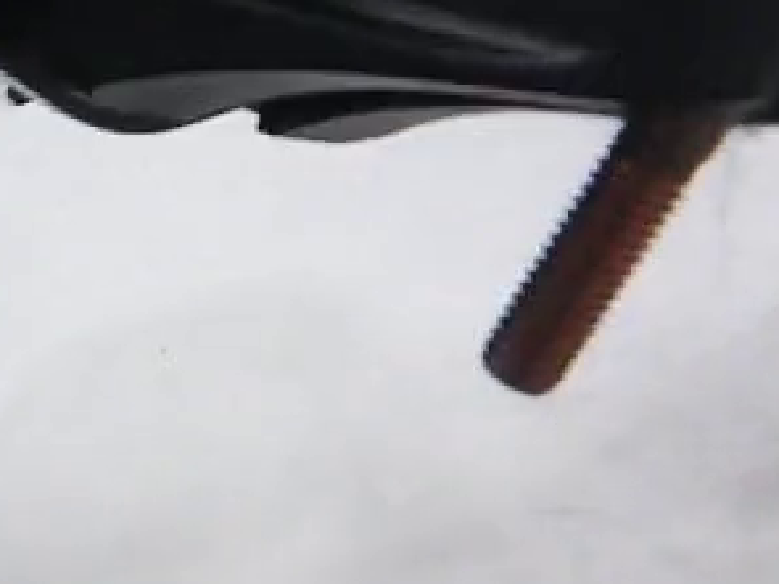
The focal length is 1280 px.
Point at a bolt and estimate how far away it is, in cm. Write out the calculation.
Location: (658, 151)
Endpoints: (508, 382), (687, 111)
Span in the image = sqrt((687 - 508)^2 + (382 - 111)^2) = 325 px
True span: about 3.3 cm
Distance from the camera = focal length * true span / span in the image = 1280 * 3.3 / 325 = 13.0 cm
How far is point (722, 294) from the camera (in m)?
0.357
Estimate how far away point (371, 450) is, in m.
0.362
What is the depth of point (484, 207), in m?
0.423
